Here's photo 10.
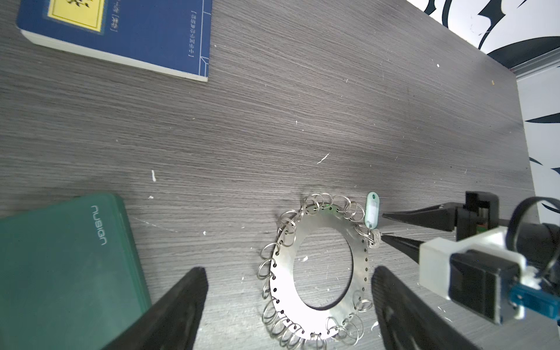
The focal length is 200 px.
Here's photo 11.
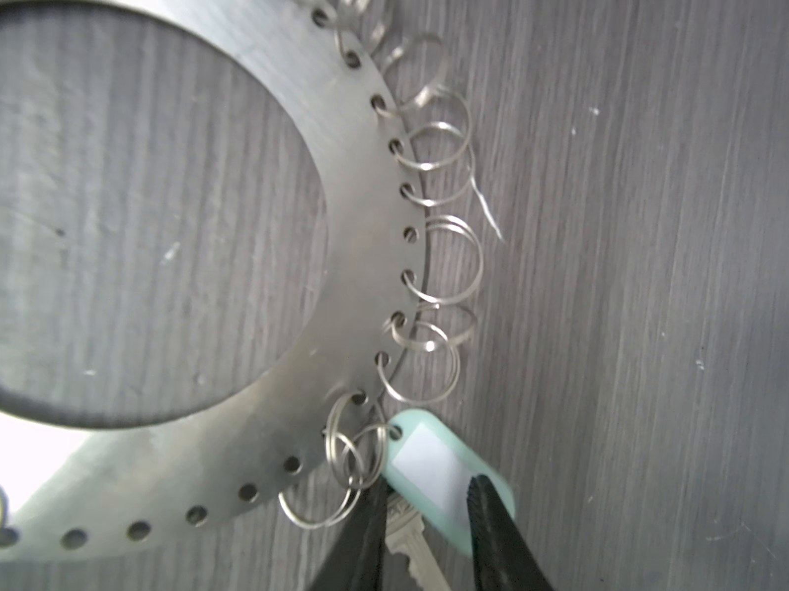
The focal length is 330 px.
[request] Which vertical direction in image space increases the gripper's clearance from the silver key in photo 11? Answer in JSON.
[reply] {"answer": "up"}
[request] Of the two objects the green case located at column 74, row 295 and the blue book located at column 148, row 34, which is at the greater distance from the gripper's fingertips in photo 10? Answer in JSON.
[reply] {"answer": "blue book"}
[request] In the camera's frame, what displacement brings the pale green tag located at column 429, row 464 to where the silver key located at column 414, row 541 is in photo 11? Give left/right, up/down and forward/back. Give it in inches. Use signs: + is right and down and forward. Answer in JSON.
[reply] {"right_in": -0.2, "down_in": 1.0, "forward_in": 0.1}
